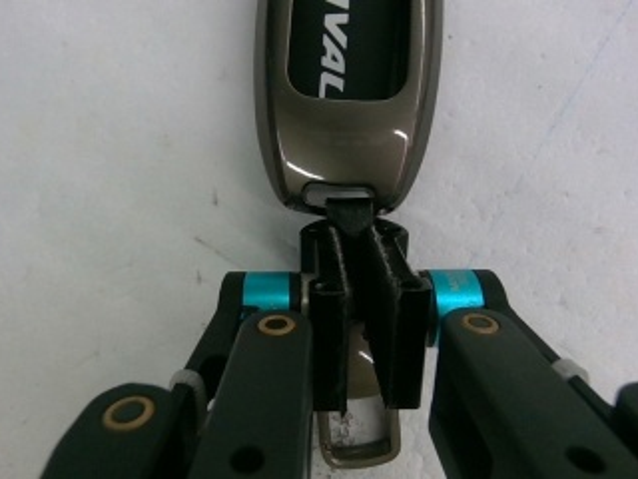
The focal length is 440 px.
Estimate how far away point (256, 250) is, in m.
0.112
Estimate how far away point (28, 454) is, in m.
0.118
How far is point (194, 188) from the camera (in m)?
0.111
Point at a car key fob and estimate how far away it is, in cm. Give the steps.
Pixel: (347, 52)
Edges: (256, 106), (433, 106)
Size in the image = 433 − 256 = 177 px
Actual size ≈ 3.4 cm
Distance = focal length × actual size ÷ size in the image = 440 × 3.4 ÷ 177 = 8.5 cm
